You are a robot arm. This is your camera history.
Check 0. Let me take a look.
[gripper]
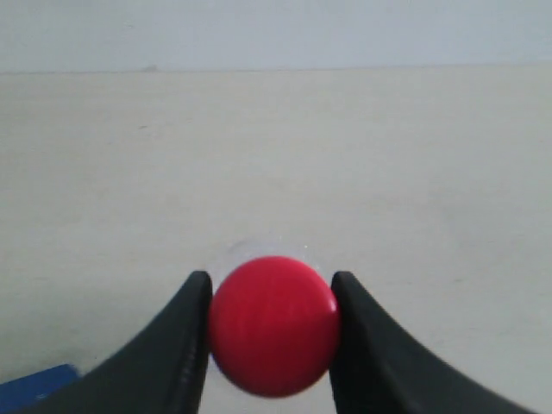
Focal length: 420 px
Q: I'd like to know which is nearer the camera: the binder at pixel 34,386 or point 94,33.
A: binder at pixel 34,386
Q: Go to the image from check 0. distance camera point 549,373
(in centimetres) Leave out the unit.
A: 32.7
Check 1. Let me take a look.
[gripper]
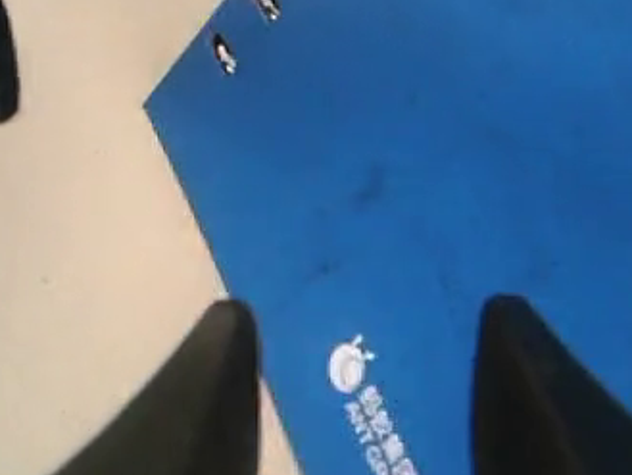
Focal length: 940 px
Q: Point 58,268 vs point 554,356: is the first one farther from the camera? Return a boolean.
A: true
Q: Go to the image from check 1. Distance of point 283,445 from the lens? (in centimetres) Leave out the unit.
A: 23.2
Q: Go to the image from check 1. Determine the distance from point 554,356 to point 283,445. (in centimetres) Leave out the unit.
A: 13.9
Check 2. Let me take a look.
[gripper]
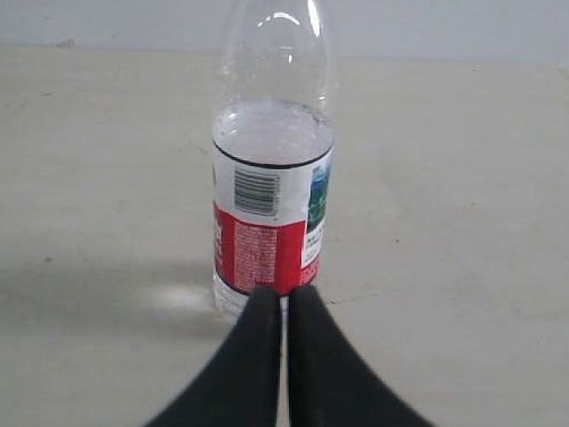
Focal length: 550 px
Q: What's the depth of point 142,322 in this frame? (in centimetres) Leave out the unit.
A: 35.1
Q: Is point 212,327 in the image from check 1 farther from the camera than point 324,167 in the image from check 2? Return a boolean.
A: false
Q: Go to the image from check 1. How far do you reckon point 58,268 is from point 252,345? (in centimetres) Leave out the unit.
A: 23.1
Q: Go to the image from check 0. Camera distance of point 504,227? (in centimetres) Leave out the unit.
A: 42.3
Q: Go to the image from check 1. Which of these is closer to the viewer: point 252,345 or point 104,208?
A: point 252,345
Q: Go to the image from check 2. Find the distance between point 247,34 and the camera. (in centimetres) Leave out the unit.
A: 24.3
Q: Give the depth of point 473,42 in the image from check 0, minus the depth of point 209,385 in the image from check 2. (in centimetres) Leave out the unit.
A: 49.2
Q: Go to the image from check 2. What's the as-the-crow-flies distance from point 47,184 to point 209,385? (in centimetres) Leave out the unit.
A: 41.8
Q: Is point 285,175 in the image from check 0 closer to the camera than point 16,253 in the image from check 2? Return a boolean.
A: false
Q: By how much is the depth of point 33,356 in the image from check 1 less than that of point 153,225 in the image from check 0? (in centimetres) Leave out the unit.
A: 9.5
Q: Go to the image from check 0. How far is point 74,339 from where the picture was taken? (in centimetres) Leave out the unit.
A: 34.1
